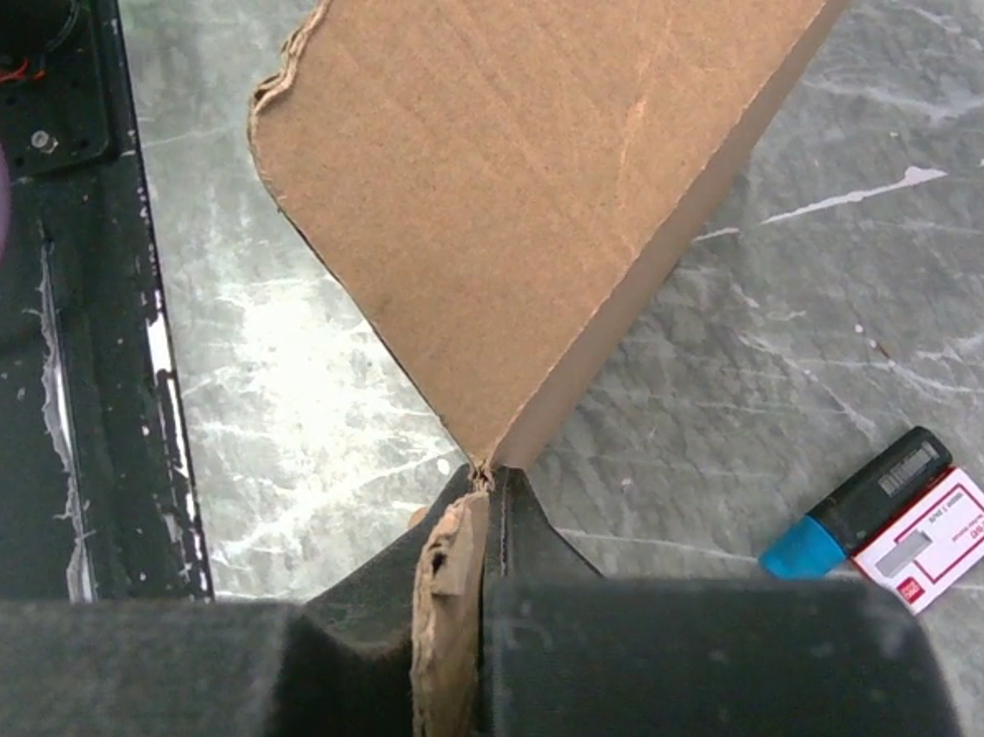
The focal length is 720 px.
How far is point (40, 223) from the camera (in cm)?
41.4
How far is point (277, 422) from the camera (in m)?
0.387
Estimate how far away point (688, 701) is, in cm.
3.1
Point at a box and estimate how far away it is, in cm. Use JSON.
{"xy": [950, 529], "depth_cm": 33.8}
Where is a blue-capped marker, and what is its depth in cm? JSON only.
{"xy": [867, 503], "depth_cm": 34.4}
